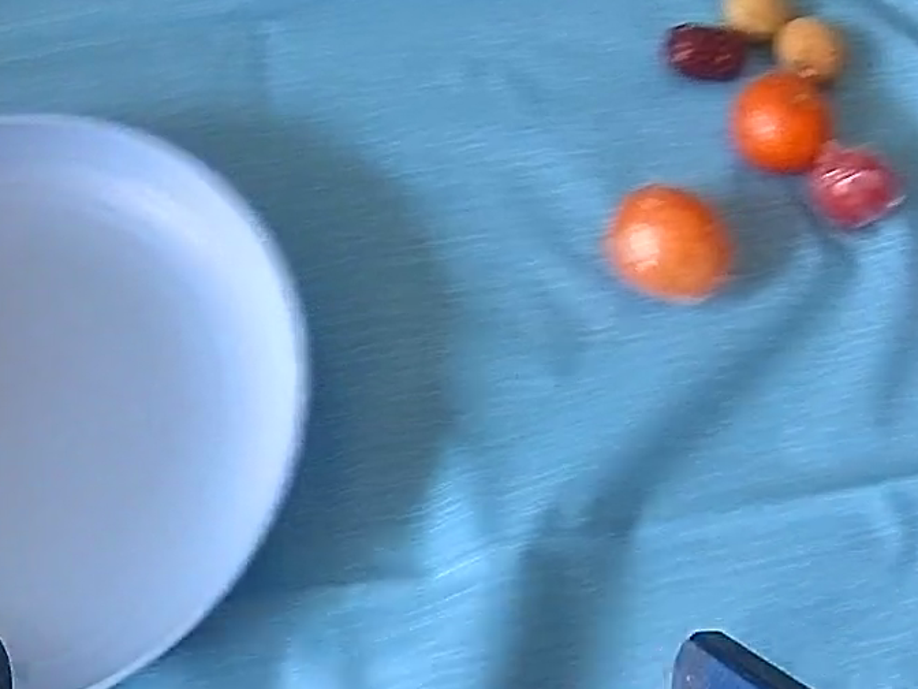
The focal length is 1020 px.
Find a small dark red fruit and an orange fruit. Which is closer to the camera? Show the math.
Small dark red fruit: pixel (701, 51), depth ≈ 34.3 cm
Orange fruit: pixel (670, 248), depth ≈ 29.6 cm
Depths: 29.6 < 34.3
Closer: orange fruit
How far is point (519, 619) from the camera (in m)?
0.27
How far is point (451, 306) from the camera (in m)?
0.32
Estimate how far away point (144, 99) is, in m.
0.35
